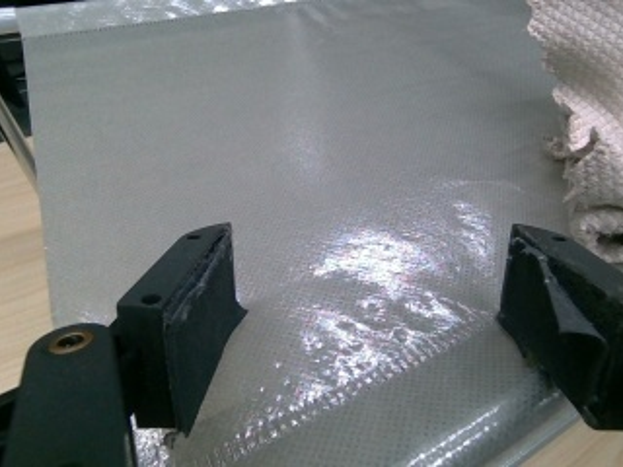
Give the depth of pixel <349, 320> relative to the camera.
Around 12.4 cm
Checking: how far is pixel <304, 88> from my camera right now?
Around 23.3 cm
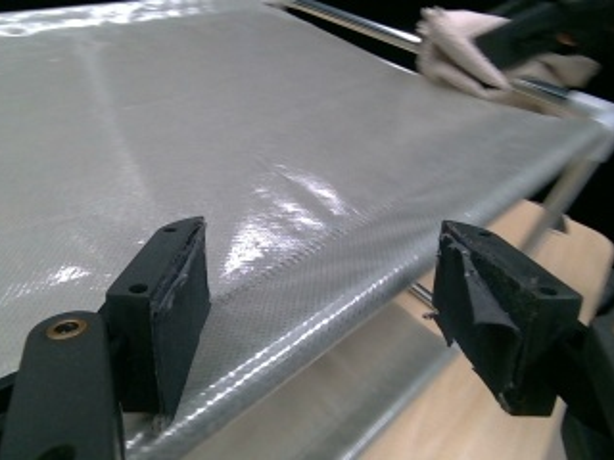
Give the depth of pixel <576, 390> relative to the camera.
Around 6.7 cm
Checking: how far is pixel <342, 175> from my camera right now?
Around 20.2 cm
